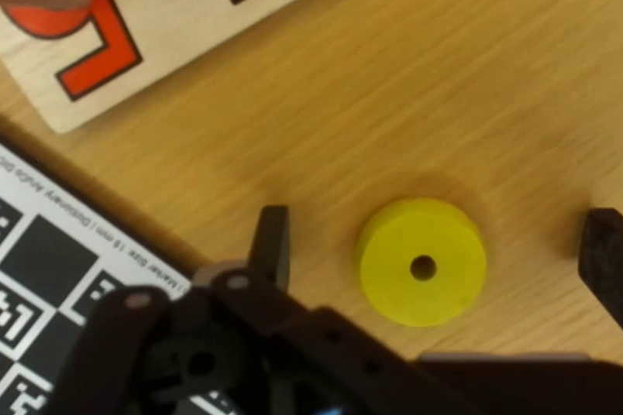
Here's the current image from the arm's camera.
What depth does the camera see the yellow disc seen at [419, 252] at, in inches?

Somewhere near 6.1 inches.

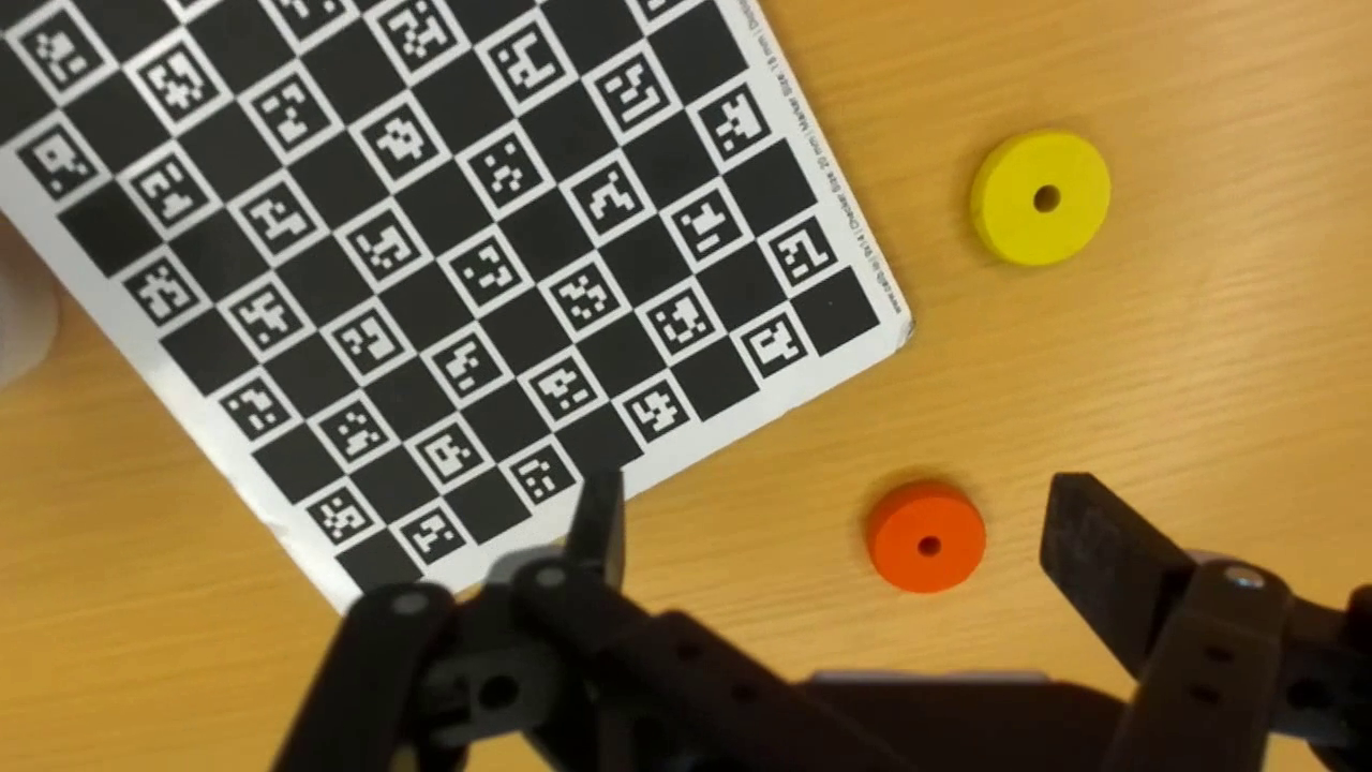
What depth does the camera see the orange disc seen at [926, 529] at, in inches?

Somewhere near 9.8 inches.

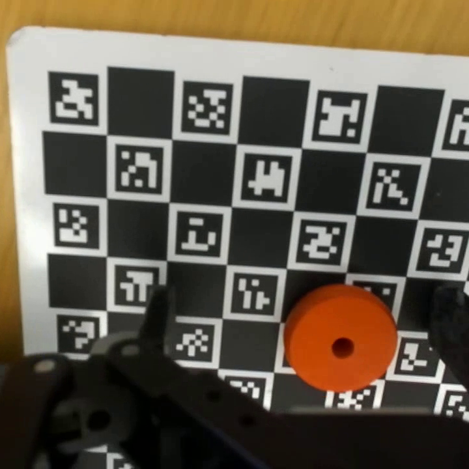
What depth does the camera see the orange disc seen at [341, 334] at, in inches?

Somewhere near 6.1 inches.

